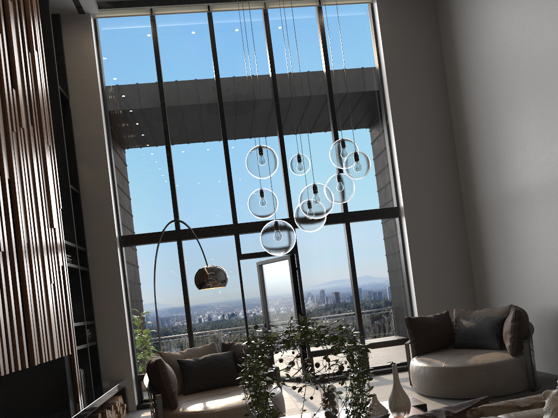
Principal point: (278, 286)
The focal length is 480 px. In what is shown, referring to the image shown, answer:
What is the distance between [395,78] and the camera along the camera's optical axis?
7.35 meters

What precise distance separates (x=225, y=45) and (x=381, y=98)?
8.40 ft

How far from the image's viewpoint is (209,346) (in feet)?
18.8

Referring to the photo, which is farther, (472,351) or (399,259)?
(399,259)

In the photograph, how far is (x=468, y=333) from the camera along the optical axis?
19.2ft

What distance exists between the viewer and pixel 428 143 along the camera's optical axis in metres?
7.37

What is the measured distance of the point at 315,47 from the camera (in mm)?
7514

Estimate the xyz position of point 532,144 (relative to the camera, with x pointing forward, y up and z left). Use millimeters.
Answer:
(5652, 1685, -3000)

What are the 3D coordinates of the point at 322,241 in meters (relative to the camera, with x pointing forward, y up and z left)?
(7.40, 0.69, -0.68)

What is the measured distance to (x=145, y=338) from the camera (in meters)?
7.06

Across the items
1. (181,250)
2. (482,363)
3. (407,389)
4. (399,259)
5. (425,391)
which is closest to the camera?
(482,363)

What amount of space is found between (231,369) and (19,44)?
3911mm

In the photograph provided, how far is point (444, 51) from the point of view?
7376mm

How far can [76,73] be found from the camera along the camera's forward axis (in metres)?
6.84

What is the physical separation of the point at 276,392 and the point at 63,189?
3929 mm

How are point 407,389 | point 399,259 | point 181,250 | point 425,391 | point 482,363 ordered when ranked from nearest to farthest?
point 482,363 → point 425,391 → point 407,389 → point 181,250 → point 399,259

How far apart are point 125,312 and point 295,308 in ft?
8.16

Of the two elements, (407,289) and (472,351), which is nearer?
(472,351)

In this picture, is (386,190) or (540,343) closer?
(540,343)

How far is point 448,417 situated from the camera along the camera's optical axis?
1.88 meters

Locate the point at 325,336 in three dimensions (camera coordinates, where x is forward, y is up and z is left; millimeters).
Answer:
(1292, -136, -126)

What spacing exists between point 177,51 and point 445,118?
424cm

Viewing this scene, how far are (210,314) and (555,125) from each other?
501cm
